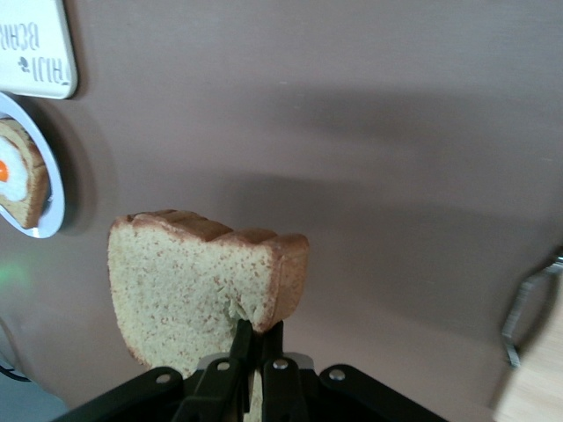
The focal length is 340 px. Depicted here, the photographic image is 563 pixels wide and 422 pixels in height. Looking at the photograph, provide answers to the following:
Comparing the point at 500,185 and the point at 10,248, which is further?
the point at 10,248

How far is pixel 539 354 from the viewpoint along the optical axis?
0.275 m

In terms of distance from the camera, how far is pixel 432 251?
293mm

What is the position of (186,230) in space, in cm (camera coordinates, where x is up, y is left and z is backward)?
(-0.9, 4.7, -16.4)

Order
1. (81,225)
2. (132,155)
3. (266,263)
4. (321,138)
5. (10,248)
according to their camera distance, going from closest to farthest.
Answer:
(266,263), (321,138), (132,155), (81,225), (10,248)

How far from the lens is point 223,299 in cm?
15.0

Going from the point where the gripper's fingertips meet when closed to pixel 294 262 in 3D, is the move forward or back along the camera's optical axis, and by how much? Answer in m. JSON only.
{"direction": "back", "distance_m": 0.020}

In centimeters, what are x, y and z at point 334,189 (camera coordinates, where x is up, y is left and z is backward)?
(2.1, -4.7, -31.3)

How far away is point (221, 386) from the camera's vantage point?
0.341 ft

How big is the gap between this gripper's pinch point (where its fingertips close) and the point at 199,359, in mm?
33

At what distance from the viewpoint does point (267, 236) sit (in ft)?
0.495

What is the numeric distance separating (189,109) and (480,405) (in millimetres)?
411

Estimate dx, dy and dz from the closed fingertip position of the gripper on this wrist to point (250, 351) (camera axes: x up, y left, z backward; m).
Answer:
(0.005, 0.002, 0.029)

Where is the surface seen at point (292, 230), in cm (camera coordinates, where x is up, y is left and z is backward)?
(-1.9, -0.9, -34.9)

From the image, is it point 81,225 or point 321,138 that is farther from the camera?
point 81,225

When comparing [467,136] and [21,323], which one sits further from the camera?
[21,323]

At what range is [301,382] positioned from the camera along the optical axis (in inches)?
4.22

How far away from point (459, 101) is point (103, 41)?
0.367 m

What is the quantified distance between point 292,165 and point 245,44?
116mm

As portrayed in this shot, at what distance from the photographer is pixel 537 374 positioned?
0.921 ft

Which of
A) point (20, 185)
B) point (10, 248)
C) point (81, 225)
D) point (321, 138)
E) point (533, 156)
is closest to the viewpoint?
point (533, 156)

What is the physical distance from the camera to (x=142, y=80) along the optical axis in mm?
368

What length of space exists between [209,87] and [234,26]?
61 mm

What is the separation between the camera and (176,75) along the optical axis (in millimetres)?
345

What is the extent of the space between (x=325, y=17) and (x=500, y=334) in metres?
0.303

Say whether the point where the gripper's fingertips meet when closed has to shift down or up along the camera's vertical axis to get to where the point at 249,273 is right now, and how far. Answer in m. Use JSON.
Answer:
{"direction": "up", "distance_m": 0.034}

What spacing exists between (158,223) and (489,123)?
23.4cm
